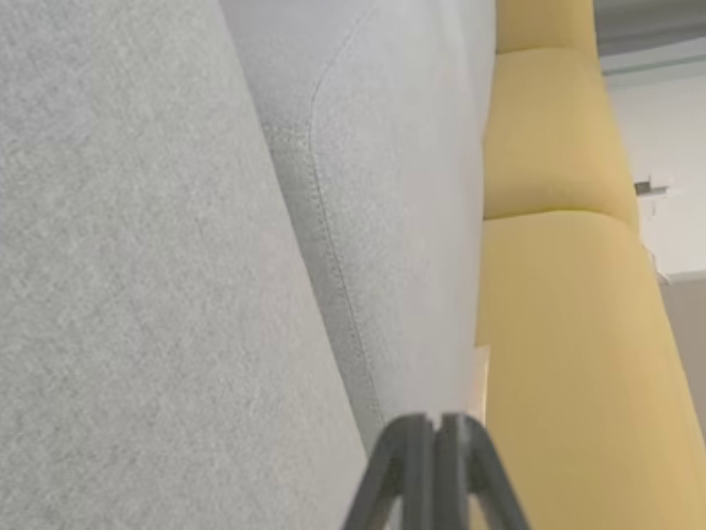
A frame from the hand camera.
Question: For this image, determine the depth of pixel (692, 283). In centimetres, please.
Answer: That's 202.1 centimetres.

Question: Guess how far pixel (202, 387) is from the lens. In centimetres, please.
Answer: The camera is 29.4 centimetres from pixel (202, 387).

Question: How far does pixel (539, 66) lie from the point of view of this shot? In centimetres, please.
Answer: About 265.0 centimetres from the camera.

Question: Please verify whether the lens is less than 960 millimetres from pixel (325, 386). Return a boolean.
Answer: true

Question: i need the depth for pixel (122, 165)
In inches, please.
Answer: 10.7 inches or so.

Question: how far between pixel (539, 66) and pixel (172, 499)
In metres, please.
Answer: I'd say 2.557 metres.

